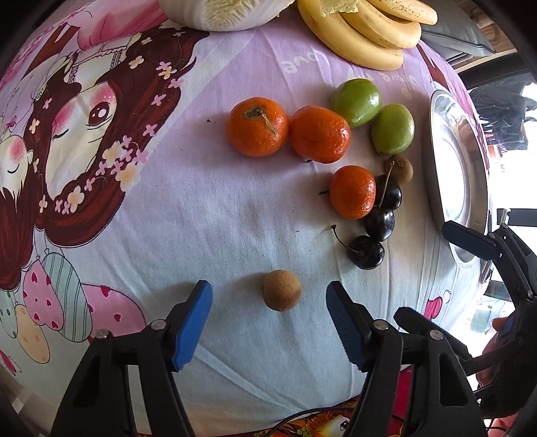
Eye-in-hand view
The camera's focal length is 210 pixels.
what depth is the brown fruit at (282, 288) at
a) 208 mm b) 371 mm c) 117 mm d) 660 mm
c

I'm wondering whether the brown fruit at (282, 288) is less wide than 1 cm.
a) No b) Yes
a

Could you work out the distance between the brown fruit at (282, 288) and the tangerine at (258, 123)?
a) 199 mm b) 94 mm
b

